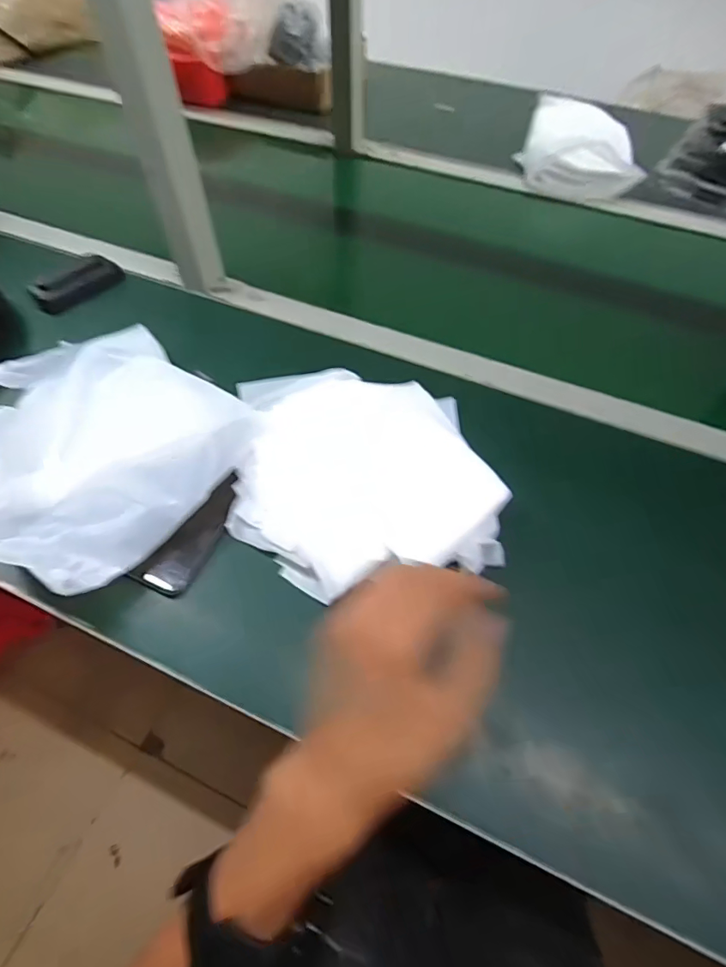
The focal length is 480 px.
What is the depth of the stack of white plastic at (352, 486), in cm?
44.4
